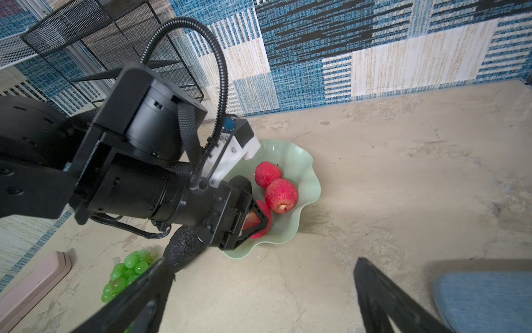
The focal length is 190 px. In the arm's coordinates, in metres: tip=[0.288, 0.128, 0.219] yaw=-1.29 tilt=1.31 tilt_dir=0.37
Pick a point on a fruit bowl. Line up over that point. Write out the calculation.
Fruit bowl: pixel (279, 151)
Spot straight below the gripper: below the image
Offset right in the image ≈ -0.009 m
Offset up in the image ≈ 0.267 m
Image right, in the arm's axes = (cos(yaw), sin(yaw)) = (cos(-1.29), sin(-1.29)) = (0.277, -0.961)
Image up, in the arm's axes = (-sin(yaw), cos(yaw)) = (0.961, 0.277)
Move = offset right · image right + offset up · image up = -0.009 · (0.277, -0.961) + 0.267 · (0.961, 0.277) = (0.254, 0.083) m
Target = tip + move = (0.288, 0.128) + (0.254, 0.083) = (0.542, 0.211) m
Length of the move = √(0.254² + 0.083²) = 0.267 m
Lined up to begin with (within 0.02 m)? 0.267 ≥ 0.02, so no
